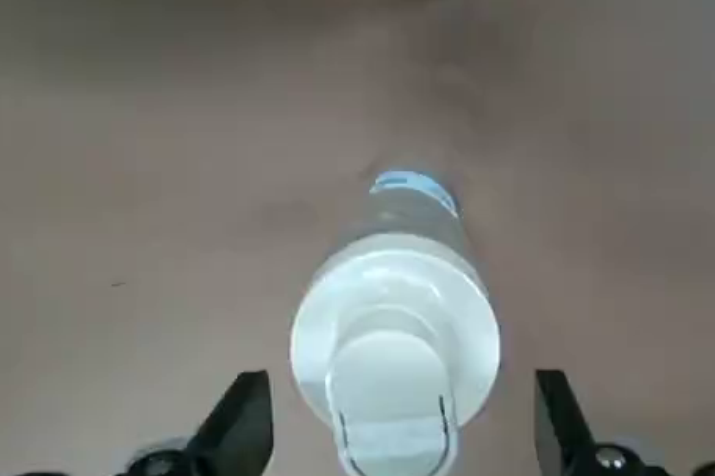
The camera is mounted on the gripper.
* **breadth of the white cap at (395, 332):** 6 centimeters.
